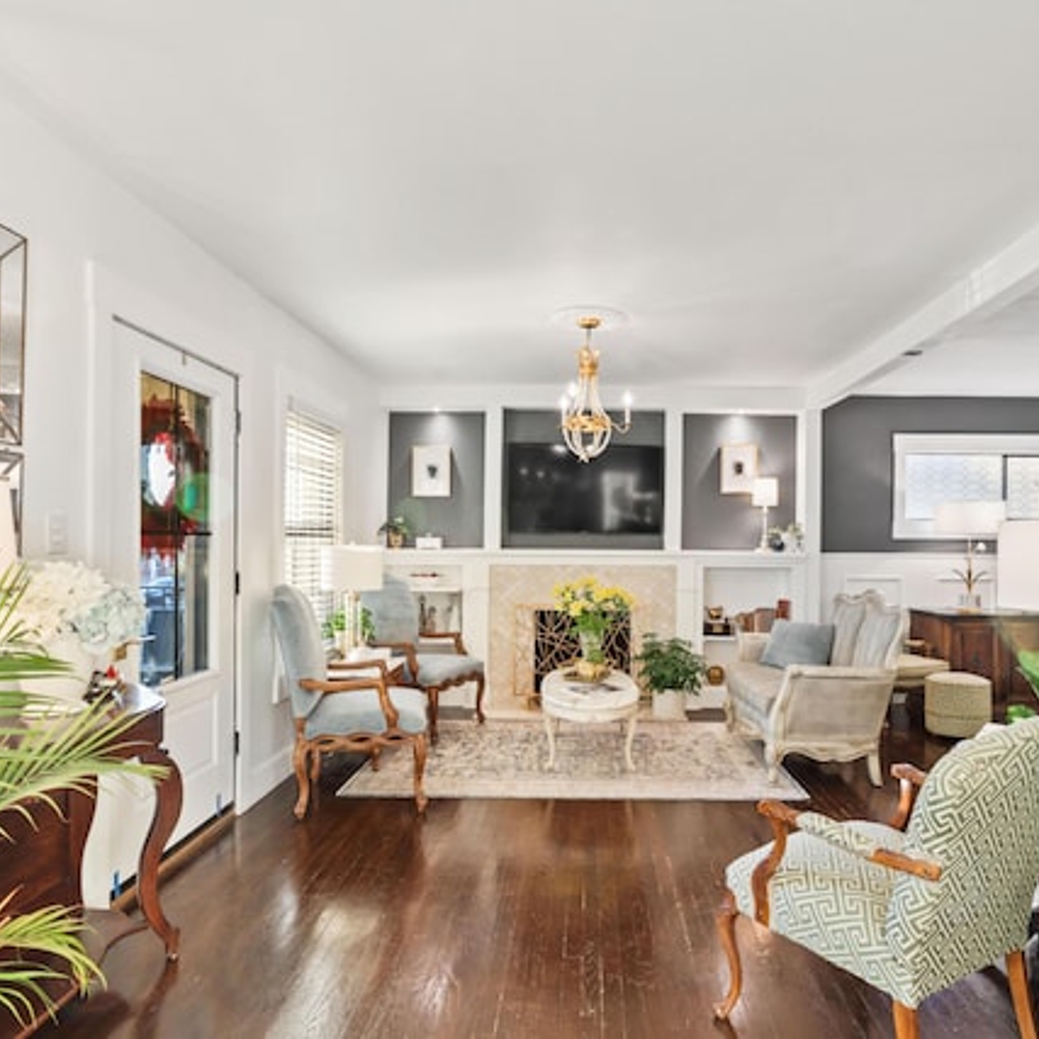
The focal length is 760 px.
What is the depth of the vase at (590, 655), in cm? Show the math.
Endpoints: (592, 630), (592, 681)
Actual size ≈ 31.0 cm
Size in the image = 681 - 630 = 51 px
Depth = focal length · actual size / size in the image = 760 · 31.0 / 51 = 462.0 cm
